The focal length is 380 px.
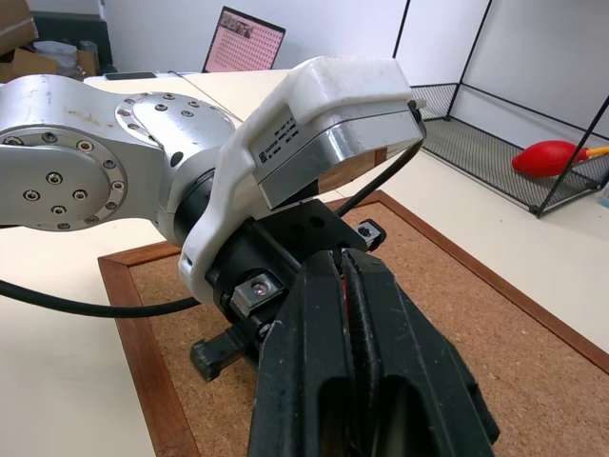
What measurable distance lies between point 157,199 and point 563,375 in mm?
278

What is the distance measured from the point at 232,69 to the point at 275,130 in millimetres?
939

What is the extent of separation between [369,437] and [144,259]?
25.5cm

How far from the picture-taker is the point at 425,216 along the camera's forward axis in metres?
0.408

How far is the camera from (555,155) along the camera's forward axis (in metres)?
0.489

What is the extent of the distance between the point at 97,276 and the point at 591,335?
37.7cm

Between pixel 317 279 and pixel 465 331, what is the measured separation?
0.234 meters

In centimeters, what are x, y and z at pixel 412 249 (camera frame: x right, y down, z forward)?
(10.3, 1.8, 34.1)

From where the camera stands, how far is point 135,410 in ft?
0.648

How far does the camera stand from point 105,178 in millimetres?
151

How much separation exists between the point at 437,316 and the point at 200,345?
20.4 cm

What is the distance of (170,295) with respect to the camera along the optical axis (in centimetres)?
25.9

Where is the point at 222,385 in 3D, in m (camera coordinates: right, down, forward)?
(-0.044, 0.087, 0.210)

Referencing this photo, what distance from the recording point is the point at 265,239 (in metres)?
0.132

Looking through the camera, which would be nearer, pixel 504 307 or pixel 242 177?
pixel 242 177

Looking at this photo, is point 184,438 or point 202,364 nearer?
point 202,364

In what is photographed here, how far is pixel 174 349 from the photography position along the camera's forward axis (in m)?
0.225

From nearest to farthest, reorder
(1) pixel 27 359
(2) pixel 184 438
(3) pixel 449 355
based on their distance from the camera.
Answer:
(3) pixel 449 355 → (2) pixel 184 438 → (1) pixel 27 359

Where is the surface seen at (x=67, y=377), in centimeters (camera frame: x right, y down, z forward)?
(-12.9, 8.2, 20.6)

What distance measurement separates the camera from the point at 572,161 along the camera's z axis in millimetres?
396

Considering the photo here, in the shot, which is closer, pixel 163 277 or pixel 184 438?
pixel 184 438

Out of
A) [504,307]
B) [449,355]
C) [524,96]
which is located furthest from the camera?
[524,96]

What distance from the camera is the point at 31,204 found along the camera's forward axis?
0.146 meters
